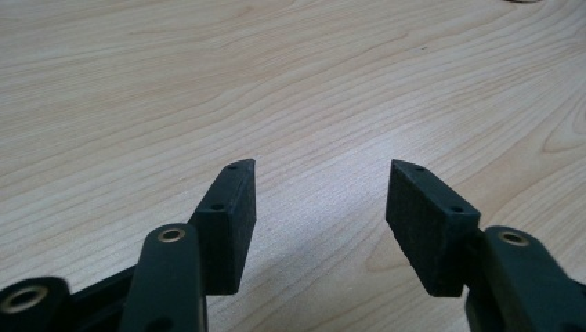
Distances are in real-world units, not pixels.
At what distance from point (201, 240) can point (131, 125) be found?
12.5 centimetres

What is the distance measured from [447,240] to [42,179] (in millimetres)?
174

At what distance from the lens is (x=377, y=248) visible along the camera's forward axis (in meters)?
0.131

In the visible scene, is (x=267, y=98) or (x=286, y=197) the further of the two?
(x=267, y=98)

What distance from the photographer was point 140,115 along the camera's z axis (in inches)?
6.78

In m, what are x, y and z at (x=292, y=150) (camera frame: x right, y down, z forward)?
(-0.001, -0.009, 0.162)

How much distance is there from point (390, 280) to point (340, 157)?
0.214 feet

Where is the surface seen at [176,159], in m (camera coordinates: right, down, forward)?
(-0.060, -0.003, 0.155)

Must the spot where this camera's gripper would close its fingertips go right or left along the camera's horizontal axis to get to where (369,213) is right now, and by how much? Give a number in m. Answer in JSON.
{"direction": "right", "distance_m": 0.026}

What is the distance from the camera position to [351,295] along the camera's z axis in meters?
0.119

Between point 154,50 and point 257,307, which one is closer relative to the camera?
point 257,307

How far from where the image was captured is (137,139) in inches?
6.37

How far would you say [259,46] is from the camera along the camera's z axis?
0.219 m

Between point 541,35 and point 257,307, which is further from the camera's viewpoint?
point 541,35

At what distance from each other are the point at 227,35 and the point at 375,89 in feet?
0.390

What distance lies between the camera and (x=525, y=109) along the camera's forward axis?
18.9 cm

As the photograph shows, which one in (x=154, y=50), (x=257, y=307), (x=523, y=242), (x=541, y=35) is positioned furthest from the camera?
(x=541, y=35)

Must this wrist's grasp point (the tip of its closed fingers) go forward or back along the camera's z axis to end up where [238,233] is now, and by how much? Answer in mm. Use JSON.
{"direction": "back", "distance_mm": 37}

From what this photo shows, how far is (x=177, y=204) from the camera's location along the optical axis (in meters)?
0.140

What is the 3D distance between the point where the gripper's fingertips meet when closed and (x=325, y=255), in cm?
3.4

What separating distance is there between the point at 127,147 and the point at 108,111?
0.033 m

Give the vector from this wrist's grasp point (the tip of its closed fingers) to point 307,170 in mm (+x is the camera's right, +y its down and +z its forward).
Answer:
(-2, -5, 40)

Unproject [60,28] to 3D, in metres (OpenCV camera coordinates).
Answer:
(-0.174, -0.103, 0.222)

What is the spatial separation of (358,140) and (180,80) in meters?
0.119

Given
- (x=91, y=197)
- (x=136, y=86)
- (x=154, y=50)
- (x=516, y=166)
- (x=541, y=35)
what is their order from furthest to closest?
(x=541, y=35)
(x=154, y=50)
(x=136, y=86)
(x=516, y=166)
(x=91, y=197)

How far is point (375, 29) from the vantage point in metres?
0.240

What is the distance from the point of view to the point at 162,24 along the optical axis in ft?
0.763
